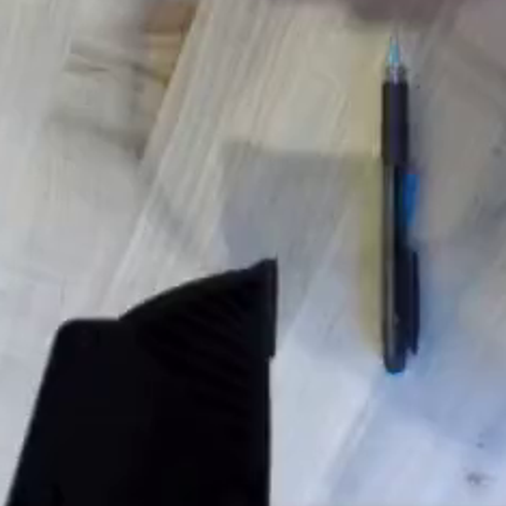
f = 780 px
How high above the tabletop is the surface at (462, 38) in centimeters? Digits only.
0.0
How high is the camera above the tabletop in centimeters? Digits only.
33.5
